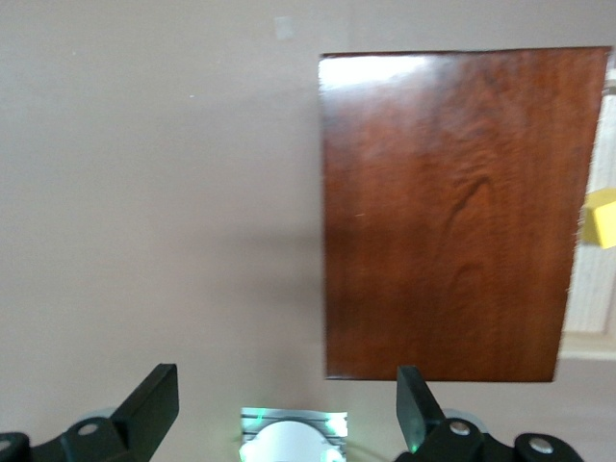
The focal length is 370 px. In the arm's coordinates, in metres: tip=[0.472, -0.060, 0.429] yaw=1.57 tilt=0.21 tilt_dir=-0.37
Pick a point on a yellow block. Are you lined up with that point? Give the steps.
Yellow block: at (600, 207)
Going straight down, the gripper lands at: (325, 195)
Error right in the image: about 0.305 m
Error up in the image: about 0.014 m (as if seen from straight overhead; perspective puts the point's pixel below the landing spot)
Image right, in the arm's axes = (cos(yaw), sin(yaw)) = (cos(1.57), sin(1.57)) = (0.001, 1.000)
Image up, in the arm's axes = (-sin(yaw), cos(yaw)) = (-1.000, 0.001)
Move = error right * image right + error up * image up = 0.305 * (0.001, 1.000) + 0.014 * (-1.000, 0.001) = (-0.014, 0.305) m
Goal = tip + move = (0.472, -0.060) + (-0.014, 0.305) = (0.458, 0.245) m
Distance to move = sqrt((-0.014)^2 + 0.305^2) = 0.305 m
Lined up (within 0.02 m)? 0.305 >= 0.02, so no
